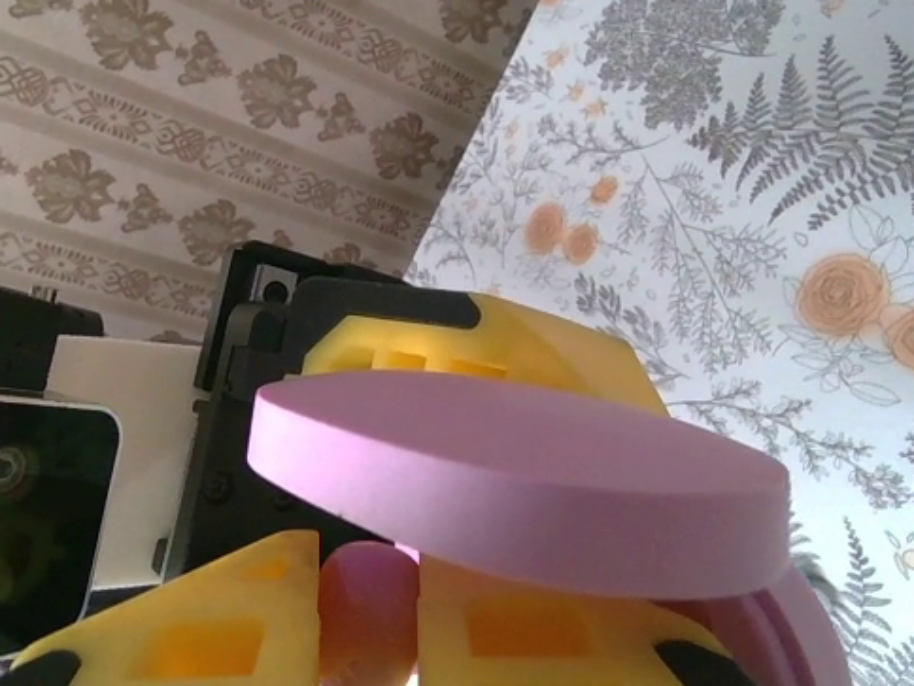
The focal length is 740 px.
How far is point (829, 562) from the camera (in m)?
0.32
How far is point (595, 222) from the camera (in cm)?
49.3
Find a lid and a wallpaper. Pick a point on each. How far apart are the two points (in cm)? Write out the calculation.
Lid: pixel (561, 490), depth ≈ 5.4 cm
Wallpaper: pixel (703, 172), depth ≈ 42.8 cm
Gap across the image ≈ 20.4 cm
Depth gap = 42.8 - 5.4 = 37.4 cm
Distance = √(gap across the image² + depth gap²) = √(20.4² + 37.4²) = 42.6 cm
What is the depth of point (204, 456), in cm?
14.6
